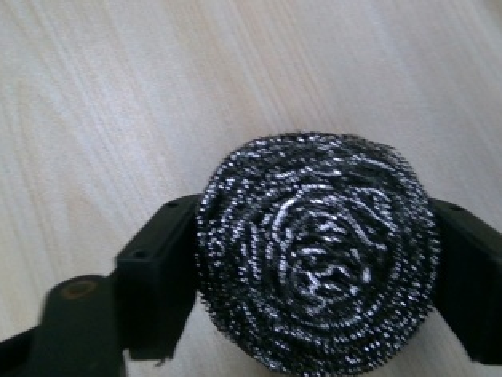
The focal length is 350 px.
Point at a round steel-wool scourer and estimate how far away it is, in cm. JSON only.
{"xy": [318, 253], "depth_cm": 6.4}
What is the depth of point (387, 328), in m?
0.067
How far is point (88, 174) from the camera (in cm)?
11.7
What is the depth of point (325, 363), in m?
0.068
